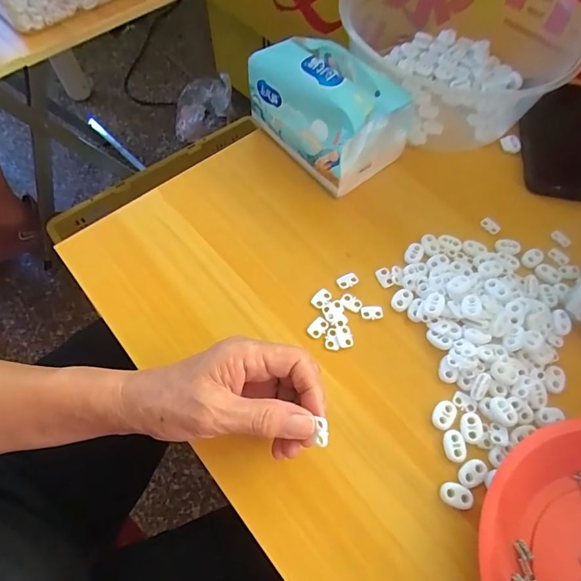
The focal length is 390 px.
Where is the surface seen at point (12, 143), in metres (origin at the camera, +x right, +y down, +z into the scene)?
(-0.781, -0.413, 1.116)

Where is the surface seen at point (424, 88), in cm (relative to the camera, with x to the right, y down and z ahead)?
(15.2, -22.8, 45.1)

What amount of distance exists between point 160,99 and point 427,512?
128.8 centimetres

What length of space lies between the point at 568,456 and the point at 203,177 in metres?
0.395

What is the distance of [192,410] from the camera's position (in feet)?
0.767

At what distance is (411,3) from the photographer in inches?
22.98

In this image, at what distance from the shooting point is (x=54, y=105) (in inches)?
38.02

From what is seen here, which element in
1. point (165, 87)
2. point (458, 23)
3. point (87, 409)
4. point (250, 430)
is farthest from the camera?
point (165, 87)

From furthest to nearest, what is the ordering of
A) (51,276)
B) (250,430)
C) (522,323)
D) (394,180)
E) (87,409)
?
(51,276) → (394,180) → (522,323) → (87,409) → (250,430)

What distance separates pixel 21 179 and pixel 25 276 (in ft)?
1.028

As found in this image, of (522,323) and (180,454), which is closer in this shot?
(522,323)

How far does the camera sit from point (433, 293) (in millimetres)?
333

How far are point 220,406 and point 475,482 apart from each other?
0.192 metres

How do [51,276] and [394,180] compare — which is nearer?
[394,180]

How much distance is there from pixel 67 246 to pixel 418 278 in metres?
0.322

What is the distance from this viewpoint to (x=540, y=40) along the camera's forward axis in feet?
1.631

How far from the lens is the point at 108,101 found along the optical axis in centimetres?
123.6

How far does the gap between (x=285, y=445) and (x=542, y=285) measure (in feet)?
0.880

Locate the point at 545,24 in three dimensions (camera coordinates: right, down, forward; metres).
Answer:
(0.307, -0.319, 0.483)

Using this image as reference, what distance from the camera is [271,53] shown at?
0.375 metres

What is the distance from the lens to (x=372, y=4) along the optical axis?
0.633 meters

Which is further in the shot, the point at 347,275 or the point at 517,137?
the point at 517,137

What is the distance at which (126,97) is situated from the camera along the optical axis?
48.78 inches
